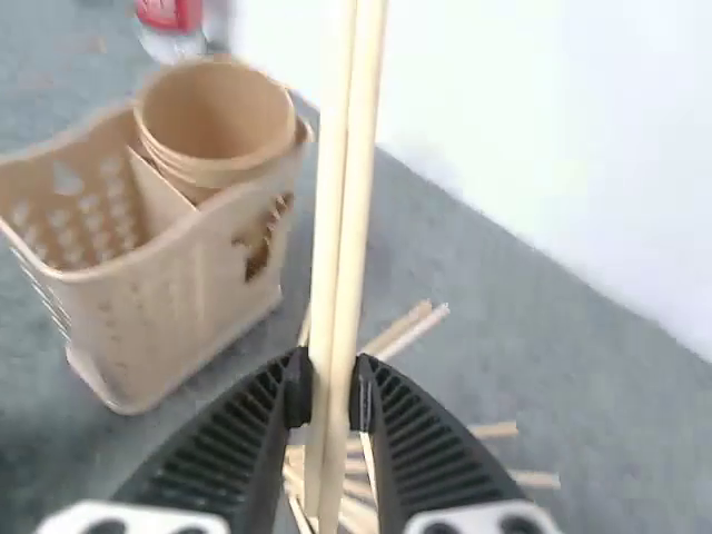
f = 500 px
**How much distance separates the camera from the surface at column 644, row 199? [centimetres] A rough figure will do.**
42 cm

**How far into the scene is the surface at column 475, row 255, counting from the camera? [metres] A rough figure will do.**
0.46 m

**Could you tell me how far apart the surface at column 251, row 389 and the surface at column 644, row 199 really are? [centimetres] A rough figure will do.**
41 cm

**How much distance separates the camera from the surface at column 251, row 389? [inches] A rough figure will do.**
4 in

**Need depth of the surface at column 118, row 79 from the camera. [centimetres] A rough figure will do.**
49 cm

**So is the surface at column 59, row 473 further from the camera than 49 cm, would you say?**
No

